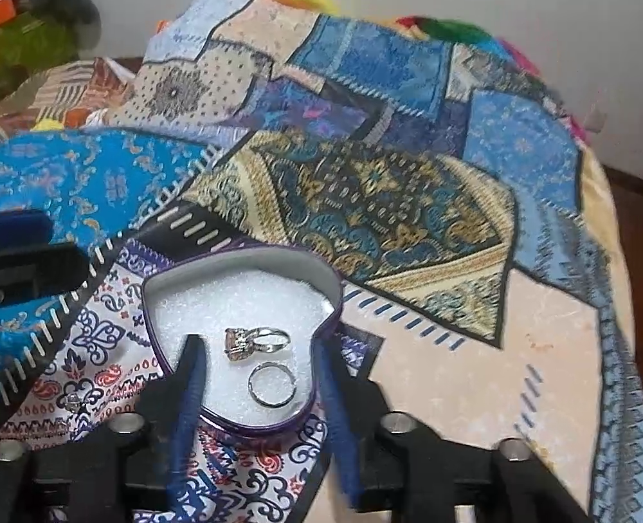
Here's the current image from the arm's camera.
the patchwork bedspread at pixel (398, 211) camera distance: 28.0 cm
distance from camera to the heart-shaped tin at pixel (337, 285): 20.1 cm
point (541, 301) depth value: 26.3 cm
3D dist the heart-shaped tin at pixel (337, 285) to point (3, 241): 15.6 cm
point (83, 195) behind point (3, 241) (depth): 15.3 cm
